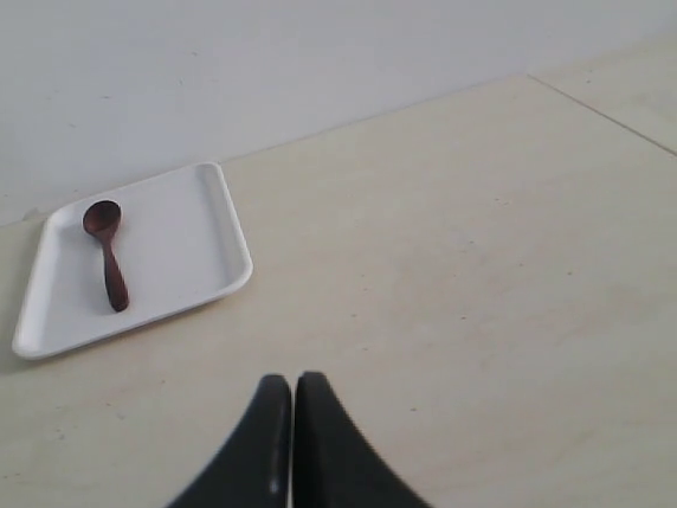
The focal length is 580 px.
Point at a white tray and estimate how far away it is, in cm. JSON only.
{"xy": [181, 249], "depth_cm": 53.7}
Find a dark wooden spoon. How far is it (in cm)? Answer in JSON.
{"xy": [102, 218], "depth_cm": 59.6}
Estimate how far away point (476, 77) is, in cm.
67.2
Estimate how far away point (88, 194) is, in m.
0.67
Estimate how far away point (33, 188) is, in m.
0.65
